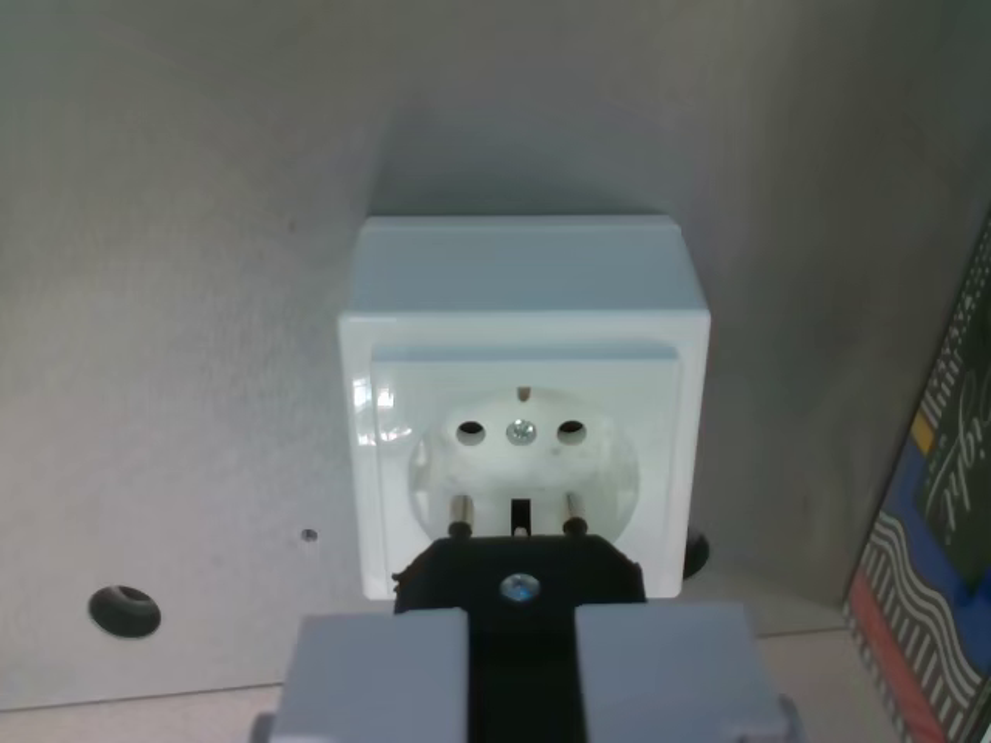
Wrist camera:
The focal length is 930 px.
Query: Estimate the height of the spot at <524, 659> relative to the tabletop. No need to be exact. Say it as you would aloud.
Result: Ten centimetres
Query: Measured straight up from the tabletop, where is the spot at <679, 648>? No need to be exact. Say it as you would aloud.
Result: Eleven centimetres
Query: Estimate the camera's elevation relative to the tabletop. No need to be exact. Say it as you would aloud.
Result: Eighteen centimetres
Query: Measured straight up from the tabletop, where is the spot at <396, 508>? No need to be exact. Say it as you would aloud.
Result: Five centimetres
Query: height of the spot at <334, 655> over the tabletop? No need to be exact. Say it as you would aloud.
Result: Eleven centimetres
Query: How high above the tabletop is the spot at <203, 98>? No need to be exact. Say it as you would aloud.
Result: Zero centimetres
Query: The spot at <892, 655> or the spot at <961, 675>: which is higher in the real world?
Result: The spot at <961, 675>
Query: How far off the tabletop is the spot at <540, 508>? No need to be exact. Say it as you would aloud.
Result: Three centimetres
